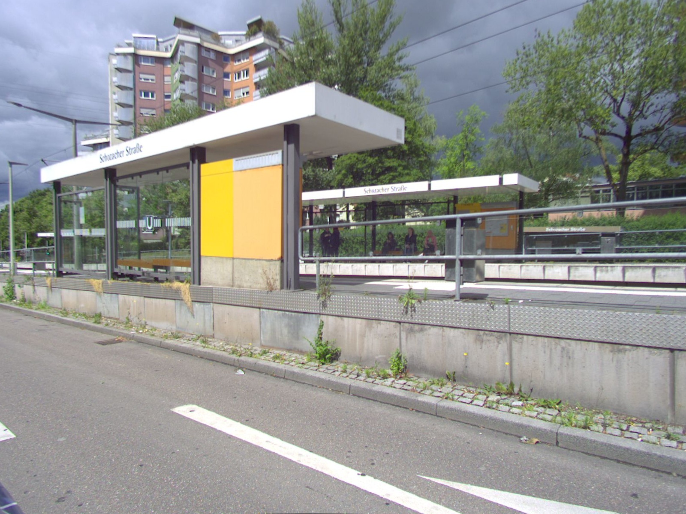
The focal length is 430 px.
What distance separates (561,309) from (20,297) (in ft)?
53.6

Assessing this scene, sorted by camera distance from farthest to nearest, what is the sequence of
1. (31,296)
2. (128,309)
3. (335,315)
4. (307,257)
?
(31,296) → (128,309) → (307,257) → (335,315)

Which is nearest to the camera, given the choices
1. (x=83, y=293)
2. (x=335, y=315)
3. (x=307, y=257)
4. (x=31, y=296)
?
(x=335, y=315)

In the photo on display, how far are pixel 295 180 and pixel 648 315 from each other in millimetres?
4145

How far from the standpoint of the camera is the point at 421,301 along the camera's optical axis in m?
4.74

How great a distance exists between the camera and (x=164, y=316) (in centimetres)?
803

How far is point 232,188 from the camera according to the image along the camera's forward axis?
22.1 ft

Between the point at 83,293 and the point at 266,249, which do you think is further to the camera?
the point at 83,293

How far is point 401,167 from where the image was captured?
36074 mm

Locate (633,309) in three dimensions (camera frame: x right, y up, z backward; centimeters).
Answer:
(236, -42, -368)

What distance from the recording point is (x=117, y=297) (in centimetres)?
929

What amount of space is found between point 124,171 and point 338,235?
34.2ft

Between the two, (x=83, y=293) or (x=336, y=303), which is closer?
(x=336, y=303)

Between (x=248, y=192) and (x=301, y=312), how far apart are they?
6.77ft

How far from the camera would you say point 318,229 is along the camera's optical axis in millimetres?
5764

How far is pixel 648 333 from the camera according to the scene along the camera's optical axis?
3.53 meters

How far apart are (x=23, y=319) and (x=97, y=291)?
9.86 feet

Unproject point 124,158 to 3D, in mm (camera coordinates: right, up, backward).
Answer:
(-4631, 2022, -8733)

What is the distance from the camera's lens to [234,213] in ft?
22.0

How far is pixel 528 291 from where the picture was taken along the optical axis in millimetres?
5257

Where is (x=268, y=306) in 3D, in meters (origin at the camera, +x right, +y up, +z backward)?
(-1.10, -0.70, -6.19)

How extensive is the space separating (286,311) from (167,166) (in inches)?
211

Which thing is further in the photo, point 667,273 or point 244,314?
point 667,273
